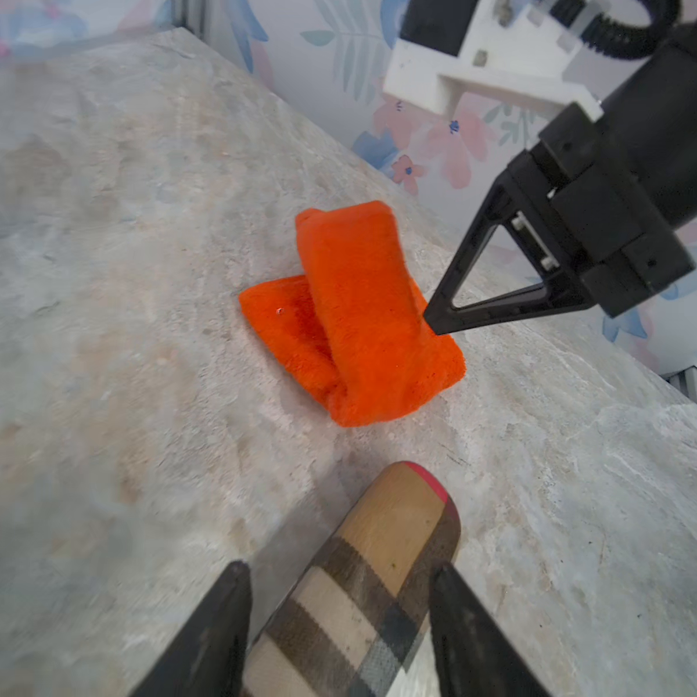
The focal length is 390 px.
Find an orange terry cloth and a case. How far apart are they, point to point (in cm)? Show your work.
Orange terry cloth: at (366, 326), depth ≈ 23.9 cm
Case: at (372, 591), depth ≈ 17.9 cm
Offset across the image ≈ 11.8 cm
Depth offset = 23.9 − 17.9 = 6.0 cm
Straight-line distance = √(offset across the image² + depth offset²) = √(11.8² + 6.0²) = 13.2 cm
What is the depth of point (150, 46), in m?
0.397
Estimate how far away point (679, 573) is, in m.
0.306
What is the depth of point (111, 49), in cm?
37.3
